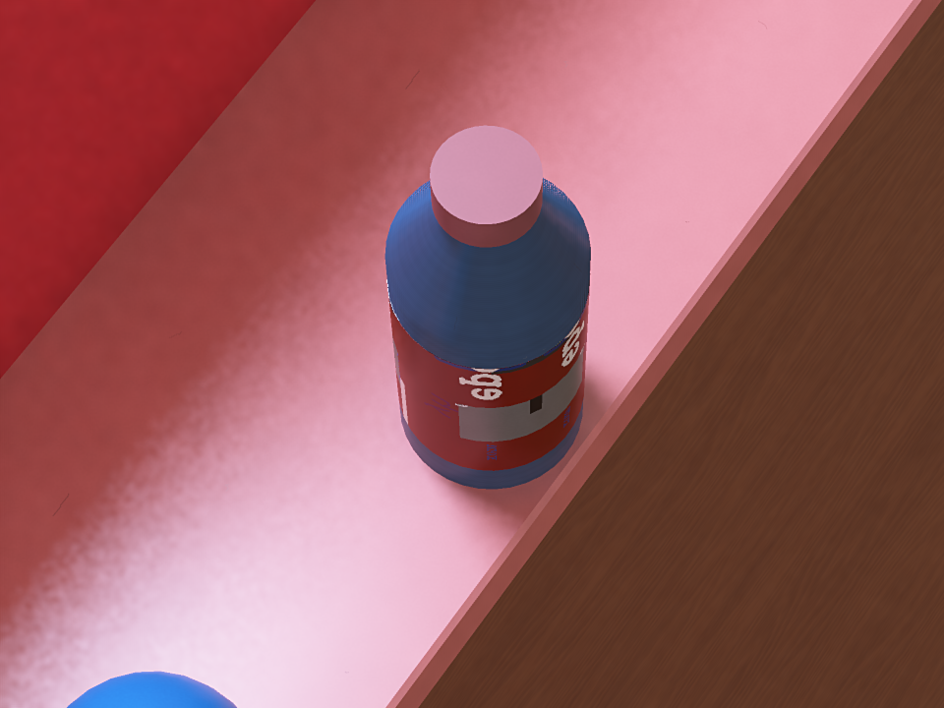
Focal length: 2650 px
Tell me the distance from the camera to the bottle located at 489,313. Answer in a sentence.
It's 725 mm away.
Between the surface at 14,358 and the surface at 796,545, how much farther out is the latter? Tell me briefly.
Around 831 mm, I think.
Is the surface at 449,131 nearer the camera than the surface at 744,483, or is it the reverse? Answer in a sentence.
The surface at 449,131 is nearer the lens.
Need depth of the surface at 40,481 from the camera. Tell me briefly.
Close to 828 mm.
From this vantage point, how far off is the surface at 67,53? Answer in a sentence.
It's roughly 764 mm from the lens.
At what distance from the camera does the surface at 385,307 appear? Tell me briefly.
Roughly 852 mm from the viewpoint.
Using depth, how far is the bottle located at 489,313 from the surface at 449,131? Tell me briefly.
Somewhere around 167 mm.
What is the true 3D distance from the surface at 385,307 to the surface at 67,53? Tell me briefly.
Around 144 mm.
